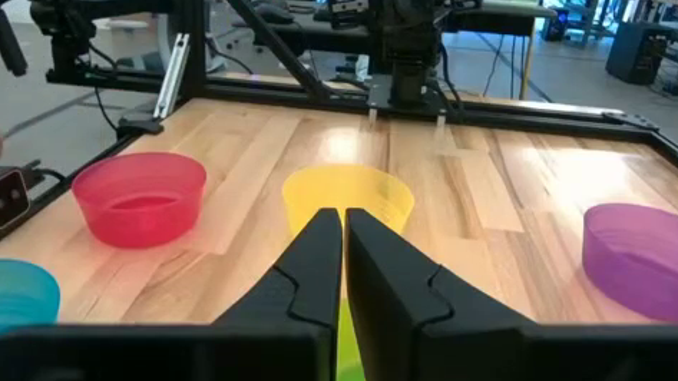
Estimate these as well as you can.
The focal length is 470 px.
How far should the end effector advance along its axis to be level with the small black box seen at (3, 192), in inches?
10.3 in.
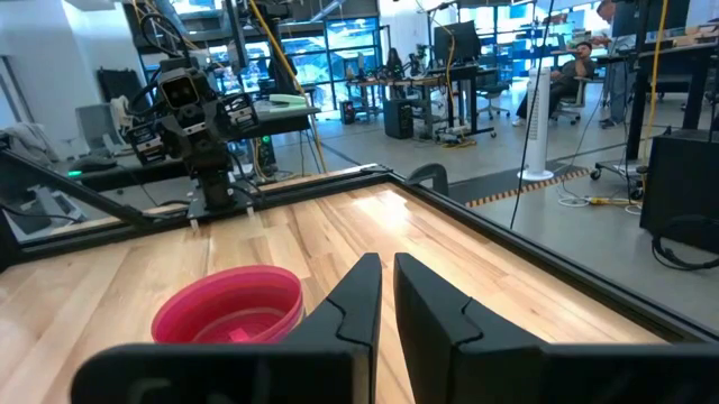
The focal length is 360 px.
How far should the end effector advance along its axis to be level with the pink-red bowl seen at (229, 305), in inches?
7.6 in.
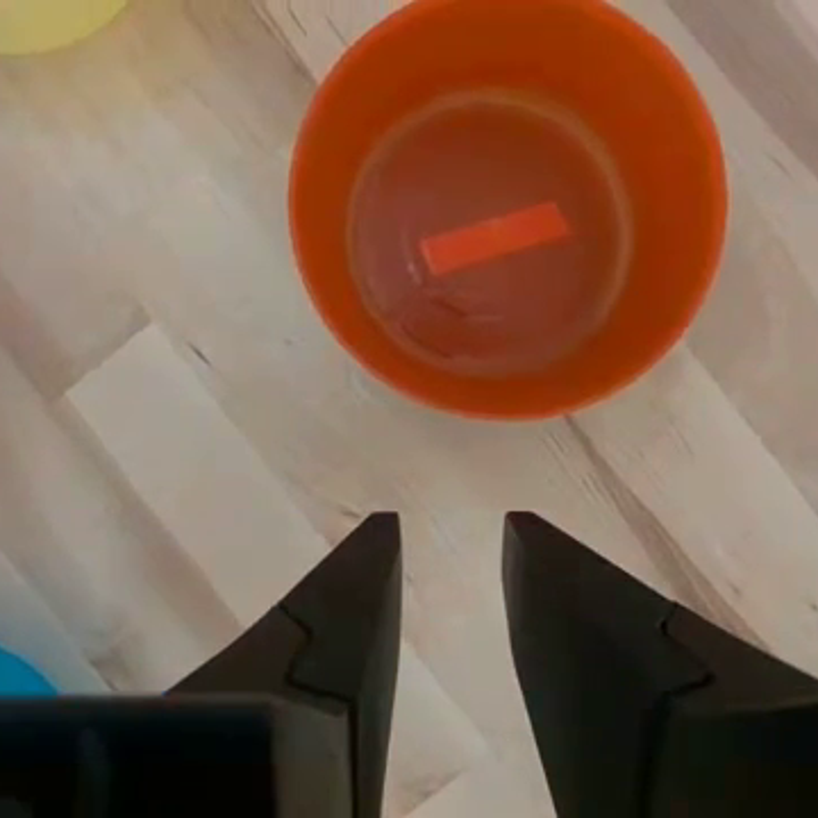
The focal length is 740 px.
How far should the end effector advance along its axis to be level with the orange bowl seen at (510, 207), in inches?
6.1 in.
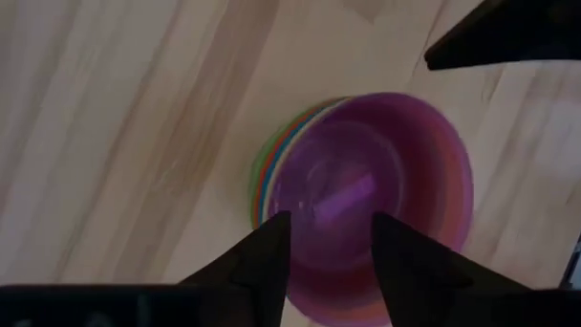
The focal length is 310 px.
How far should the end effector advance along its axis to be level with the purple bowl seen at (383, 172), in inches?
3.3 in.
